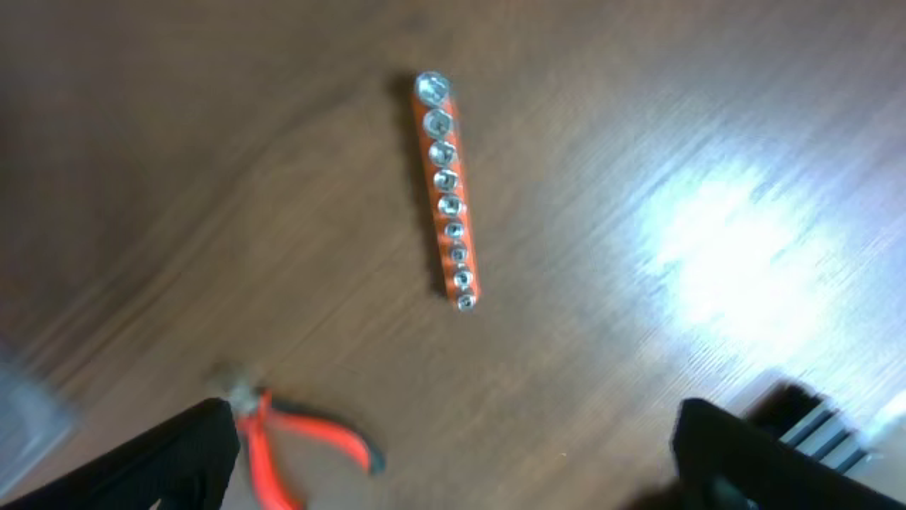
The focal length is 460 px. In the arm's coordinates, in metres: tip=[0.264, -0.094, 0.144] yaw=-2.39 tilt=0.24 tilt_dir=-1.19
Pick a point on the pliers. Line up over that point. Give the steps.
Pliers: at (259, 410)
Spot straight below the gripper: (424, 256)
Offset right in the picture ≈ -0.093 m
Offset up in the picture ≈ -0.087 m
Picture right, in the arm's axes = (cos(yaw), sin(yaw)) = (cos(-2.39), sin(-2.39)) = (-0.731, -0.683)
Picture up, in the arm's axes = (-sin(yaw), cos(yaw)) = (0.683, -0.731)
Move = offset right · picture right + offset up · picture up = -0.093 · (-0.731, -0.683) + (-0.087) · (0.683, -0.731) = (0.009, 0.127) m
Goal = tip + move = (0.264, -0.094) + (0.009, 0.127) = (0.273, 0.033) m
Distance to move = √(0.009² + 0.127²) = 0.127 m
Lined up before the move (within 0.02 m)? 0.127 ≥ 0.02, so no
